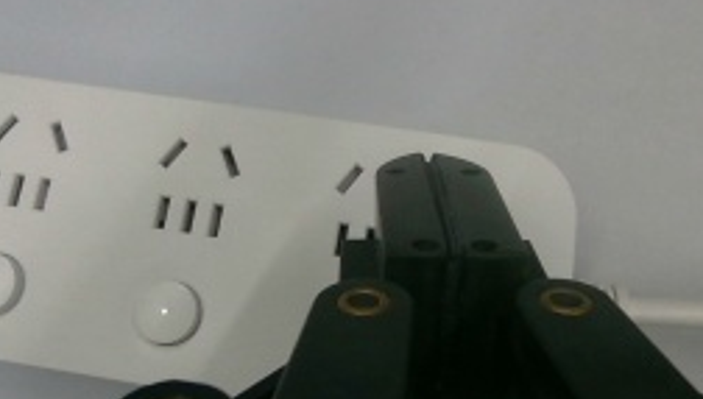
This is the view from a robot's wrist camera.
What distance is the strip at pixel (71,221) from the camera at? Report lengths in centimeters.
It's about 14.5 centimeters away.
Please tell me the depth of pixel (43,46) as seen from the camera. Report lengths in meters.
Close to 0.193 meters.
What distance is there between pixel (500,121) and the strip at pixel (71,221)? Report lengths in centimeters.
~11.7 centimeters
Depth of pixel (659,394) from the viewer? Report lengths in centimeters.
5.9 centimeters or so.
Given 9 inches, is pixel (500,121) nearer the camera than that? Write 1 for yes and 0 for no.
1
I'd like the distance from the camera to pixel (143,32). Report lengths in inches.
7.6 inches from the camera.
